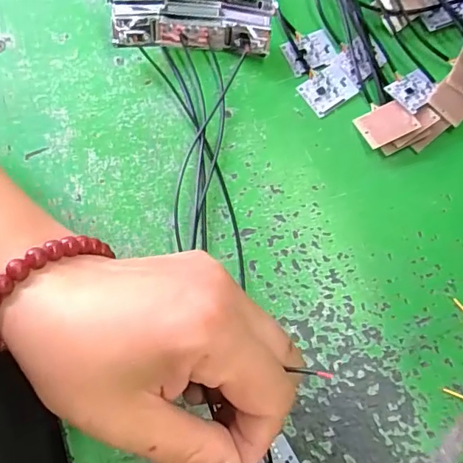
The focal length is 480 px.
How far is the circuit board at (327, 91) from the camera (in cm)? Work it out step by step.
Edges: (307, 104), (347, 75)
Actual span ~ 3.1 cm
Span in the image = sqrt((347 - 307)**2 + (104 - 75)**2) = 49 px
Distance = focal length * actual span / span in the image = 480 * 3.1 / 49 = 30.4 cm
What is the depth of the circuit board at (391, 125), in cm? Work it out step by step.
Edges: (365, 140), (414, 115)
Actual span ~ 3.4 cm
Span in the image = sqrt((414 - 365)**2 + (140 - 115)**2) = 55 px
Distance = focal length * actual span / span in the image = 480 * 3.4 / 55 = 29.7 cm
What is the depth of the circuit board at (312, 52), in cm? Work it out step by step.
Edges: (287, 62), (332, 43)
Actual span ~ 3.2 cm
Span in the image = sqrt((332 - 287)**2 + (62 - 43)**2) = 49 px
Distance = focal length * actual span / span in the image = 480 * 3.2 / 49 = 31.3 cm
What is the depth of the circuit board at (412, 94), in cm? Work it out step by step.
Edges: (397, 102), (426, 75)
Actual span ~ 2.5 cm
Span in the image = sqrt((426 - 397)**2 + (102 - 75)**2) = 40 px
Distance = focal length * actual span / span in the image = 480 * 2.5 / 40 = 30.0 cm
